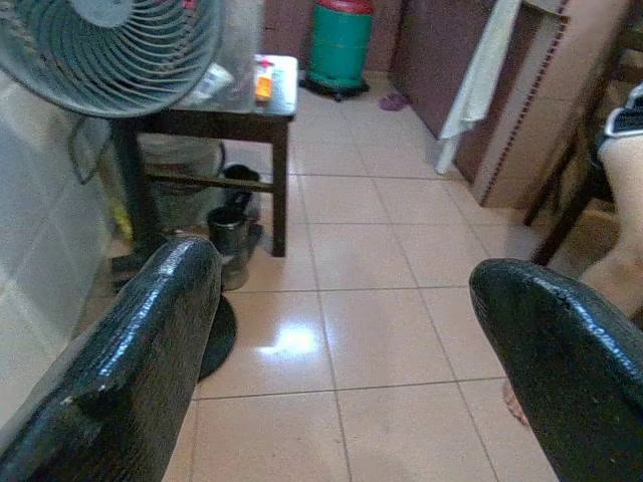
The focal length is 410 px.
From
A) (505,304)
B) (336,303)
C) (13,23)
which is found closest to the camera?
(505,304)

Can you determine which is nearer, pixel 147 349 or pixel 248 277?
pixel 147 349

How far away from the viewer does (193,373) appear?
0.288ft

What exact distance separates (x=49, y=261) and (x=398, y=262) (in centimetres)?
83.6

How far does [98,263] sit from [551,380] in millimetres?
1079

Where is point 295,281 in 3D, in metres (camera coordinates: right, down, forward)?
(-0.078, 0.108, 1.067)

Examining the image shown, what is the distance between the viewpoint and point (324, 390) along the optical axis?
0.870 metres

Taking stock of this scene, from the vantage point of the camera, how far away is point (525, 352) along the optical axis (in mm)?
81

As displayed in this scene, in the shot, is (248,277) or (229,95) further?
(248,277)

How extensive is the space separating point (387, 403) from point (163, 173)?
721 mm

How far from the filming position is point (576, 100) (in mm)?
1220

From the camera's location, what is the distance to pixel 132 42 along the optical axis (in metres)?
0.461

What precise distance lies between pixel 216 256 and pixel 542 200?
1.428 meters

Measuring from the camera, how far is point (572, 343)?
6.8 centimetres

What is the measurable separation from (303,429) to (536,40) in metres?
1.208

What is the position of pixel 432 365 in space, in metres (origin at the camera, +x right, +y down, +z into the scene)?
(0.247, 0.289, 0.943)

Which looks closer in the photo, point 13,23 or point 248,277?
point 13,23

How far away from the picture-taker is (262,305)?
39.26 inches

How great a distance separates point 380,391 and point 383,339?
12.9 cm

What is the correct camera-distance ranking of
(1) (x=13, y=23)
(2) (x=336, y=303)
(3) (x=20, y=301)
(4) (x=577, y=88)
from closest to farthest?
(1) (x=13, y=23) < (3) (x=20, y=301) < (2) (x=336, y=303) < (4) (x=577, y=88)

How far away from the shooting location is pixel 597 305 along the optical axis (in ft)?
0.224

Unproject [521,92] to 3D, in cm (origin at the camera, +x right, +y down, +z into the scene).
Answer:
(59.5, -44.8, 122.9)

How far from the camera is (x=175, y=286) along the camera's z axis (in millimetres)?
75
